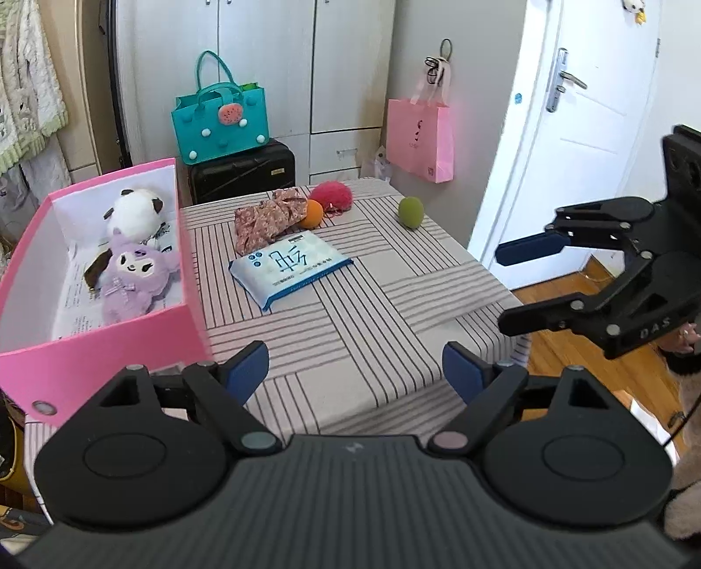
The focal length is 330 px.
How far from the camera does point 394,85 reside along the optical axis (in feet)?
4.039

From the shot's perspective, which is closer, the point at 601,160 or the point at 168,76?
the point at 168,76

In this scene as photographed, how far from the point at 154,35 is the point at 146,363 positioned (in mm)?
1090

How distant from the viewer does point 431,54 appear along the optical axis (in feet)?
3.219

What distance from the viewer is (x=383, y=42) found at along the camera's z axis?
3.635 ft

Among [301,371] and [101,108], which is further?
[101,108]

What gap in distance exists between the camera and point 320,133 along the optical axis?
1.265 metres

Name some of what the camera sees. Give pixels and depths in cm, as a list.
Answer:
- pink box (101, 346): 16.5 cm
- tissue pack (290, 265): 37.7 cm
- striped table (394, 307): 36.0 cm

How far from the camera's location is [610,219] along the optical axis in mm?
186

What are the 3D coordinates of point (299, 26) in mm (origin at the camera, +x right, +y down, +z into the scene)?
(-194, -880, 927)

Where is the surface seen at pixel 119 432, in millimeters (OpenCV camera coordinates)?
(-49, 34, 49)

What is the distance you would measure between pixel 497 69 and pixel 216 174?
2.982ft

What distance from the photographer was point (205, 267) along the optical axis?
380 millimetres

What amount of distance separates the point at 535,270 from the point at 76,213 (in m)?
1.593

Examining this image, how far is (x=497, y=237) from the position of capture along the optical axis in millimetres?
1095

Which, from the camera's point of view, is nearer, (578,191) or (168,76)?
(168,76)

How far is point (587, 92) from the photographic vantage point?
78.8 cm

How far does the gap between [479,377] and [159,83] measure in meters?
1.197
